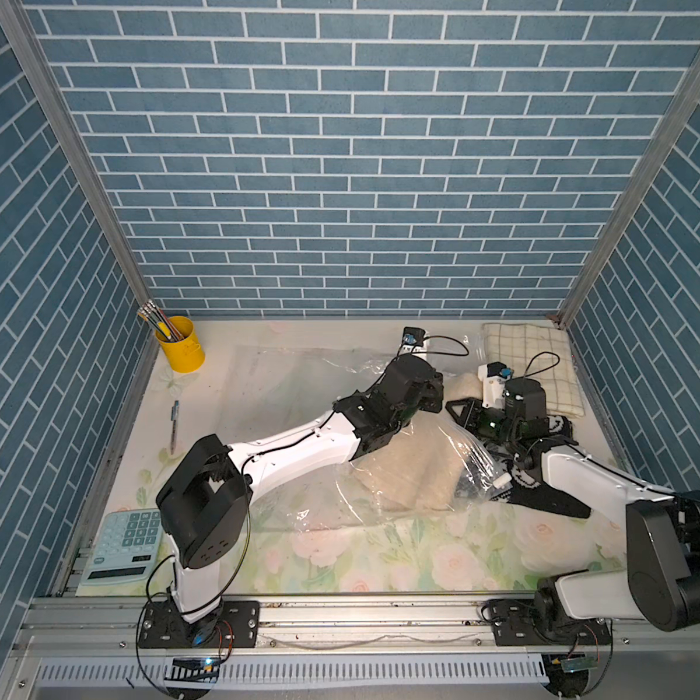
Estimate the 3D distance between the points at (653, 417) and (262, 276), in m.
0.98
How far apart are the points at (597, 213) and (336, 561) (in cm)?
97.5
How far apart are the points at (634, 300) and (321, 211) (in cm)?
75.0
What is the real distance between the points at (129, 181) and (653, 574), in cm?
112.6
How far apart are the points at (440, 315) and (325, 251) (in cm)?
40.6
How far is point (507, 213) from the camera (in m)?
1.02
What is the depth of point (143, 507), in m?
0.89
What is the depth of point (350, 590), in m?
0.79
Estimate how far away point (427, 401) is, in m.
0.74
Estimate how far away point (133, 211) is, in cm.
100.4
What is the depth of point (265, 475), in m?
0.49
